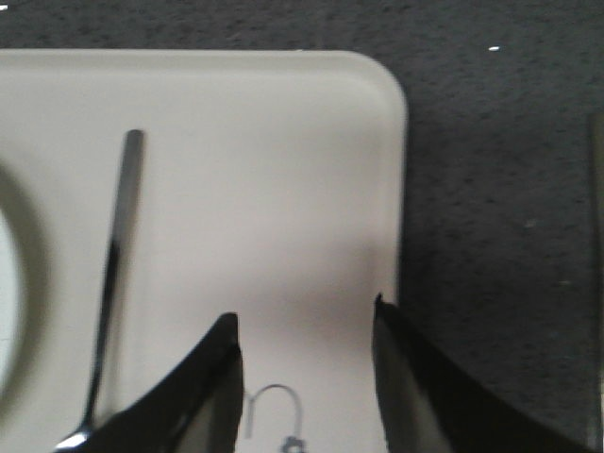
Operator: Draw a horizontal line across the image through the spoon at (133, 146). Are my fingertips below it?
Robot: Yes.
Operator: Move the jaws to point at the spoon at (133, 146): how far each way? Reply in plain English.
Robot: 0.087 metres to the left and 0.021 metres up in the gripper's own frame.
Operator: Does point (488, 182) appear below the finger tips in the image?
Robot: No.
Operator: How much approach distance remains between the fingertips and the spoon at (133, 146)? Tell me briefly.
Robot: Roughly 0.133 metres ahead of the tips.
